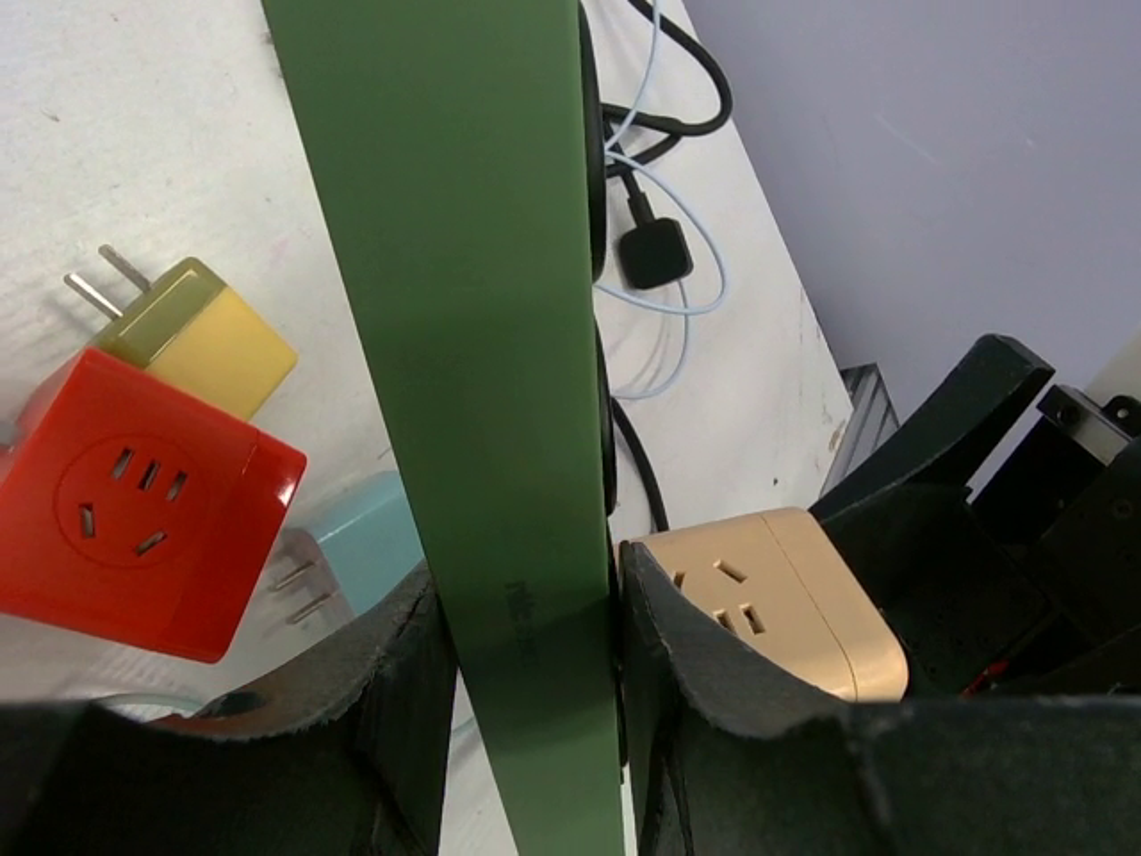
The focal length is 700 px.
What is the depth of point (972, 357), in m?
0.202
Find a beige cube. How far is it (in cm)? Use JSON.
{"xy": [787, 598], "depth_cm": 16.2}
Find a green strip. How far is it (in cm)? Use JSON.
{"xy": [482, 321], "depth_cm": 8.4}
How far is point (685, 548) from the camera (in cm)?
17.2
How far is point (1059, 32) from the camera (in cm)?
45.0
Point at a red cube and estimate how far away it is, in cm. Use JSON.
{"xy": [150, 500], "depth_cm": 16.2}
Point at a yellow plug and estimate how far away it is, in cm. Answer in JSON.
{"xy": [197, 339], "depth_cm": 20.4}
